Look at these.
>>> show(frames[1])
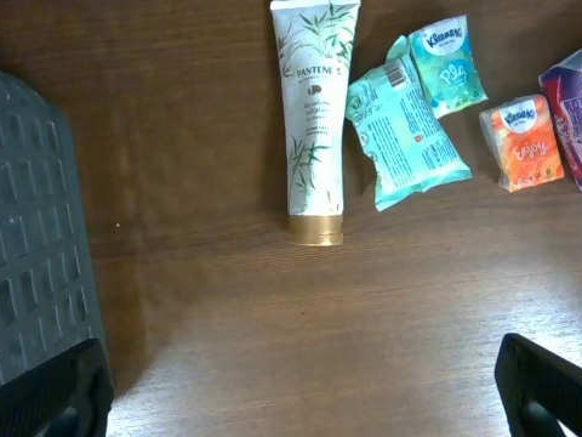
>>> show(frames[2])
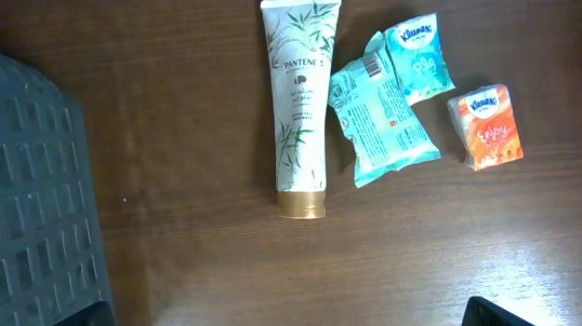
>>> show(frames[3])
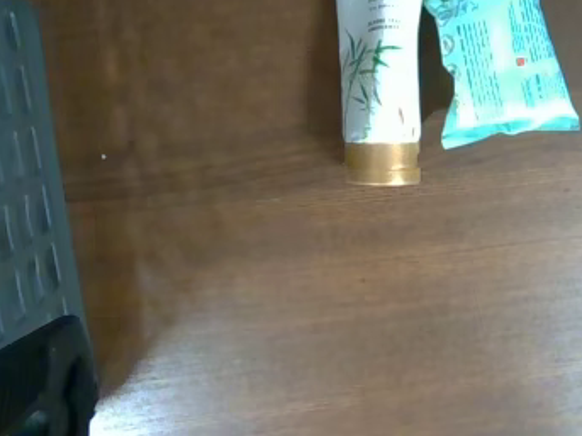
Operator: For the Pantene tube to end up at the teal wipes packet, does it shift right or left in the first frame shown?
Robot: Right.
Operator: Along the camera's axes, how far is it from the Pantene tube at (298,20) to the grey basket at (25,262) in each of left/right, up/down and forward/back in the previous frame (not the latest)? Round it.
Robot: Left by 0.19 meters, then down by 0.21 meters, then back by 0.09 meters.
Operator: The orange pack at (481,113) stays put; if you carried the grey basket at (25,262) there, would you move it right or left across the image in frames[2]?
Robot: Right.
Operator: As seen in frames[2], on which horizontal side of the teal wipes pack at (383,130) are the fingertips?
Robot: Left.
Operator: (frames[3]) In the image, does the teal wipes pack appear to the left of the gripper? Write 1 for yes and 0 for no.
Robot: 0
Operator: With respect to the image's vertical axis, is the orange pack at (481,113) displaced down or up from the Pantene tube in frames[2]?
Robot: Down.
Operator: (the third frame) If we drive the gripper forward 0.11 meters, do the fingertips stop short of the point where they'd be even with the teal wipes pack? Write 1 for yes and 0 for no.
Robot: 1
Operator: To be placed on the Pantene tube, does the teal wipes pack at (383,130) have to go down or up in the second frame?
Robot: Up.
